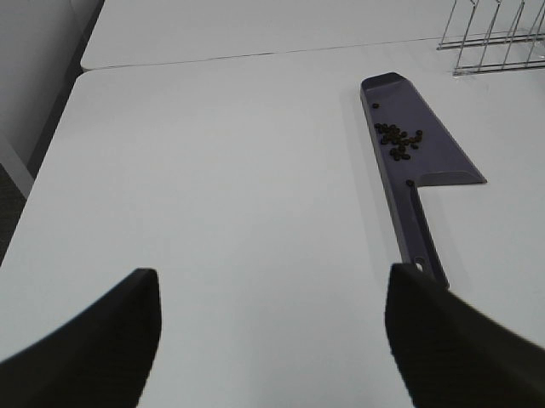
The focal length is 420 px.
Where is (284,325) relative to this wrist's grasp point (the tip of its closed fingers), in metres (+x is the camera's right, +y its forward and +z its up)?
(0.012, 0.250, -0.092)

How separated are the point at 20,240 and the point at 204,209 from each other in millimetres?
199

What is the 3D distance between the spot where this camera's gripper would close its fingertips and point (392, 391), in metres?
0.260

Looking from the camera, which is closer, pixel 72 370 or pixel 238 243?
pixel 72 370

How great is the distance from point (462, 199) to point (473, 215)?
0.023 metres

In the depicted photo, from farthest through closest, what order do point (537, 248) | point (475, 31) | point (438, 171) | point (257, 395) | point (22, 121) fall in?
point (475, 31) → point (22, 121) → point (438, 171) → point (537, 248) → point (257, 395)

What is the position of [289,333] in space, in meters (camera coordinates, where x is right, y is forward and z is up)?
(0.016, 0.367, -0.129)

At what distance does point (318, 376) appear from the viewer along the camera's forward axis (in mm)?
340

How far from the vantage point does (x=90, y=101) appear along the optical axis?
0.616 meters

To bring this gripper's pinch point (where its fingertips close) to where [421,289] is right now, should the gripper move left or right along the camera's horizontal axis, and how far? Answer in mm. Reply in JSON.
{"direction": "right", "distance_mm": 36}

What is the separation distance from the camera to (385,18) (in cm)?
73.6

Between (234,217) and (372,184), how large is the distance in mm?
161

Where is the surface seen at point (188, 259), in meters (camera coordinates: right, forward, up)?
(-0.083, 0.425, -0.075)

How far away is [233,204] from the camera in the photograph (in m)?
0.470

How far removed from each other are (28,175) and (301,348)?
0.428m

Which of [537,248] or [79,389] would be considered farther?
[537,248]

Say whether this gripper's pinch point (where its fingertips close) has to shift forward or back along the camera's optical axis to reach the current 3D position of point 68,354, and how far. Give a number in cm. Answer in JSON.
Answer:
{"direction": "back", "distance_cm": 4.5}

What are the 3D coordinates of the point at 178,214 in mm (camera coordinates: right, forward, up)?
(-102, 465, -32)

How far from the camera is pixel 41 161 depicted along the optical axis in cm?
61.6

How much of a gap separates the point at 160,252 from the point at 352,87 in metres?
0.354

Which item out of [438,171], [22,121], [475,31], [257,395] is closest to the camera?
[257,395]

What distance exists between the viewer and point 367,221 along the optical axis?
44.4cm

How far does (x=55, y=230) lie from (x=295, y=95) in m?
0.352

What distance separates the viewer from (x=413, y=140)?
1.702 ft

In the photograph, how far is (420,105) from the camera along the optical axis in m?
0.565

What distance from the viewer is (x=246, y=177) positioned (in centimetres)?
49.7

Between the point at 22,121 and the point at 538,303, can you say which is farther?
the point at 22,121
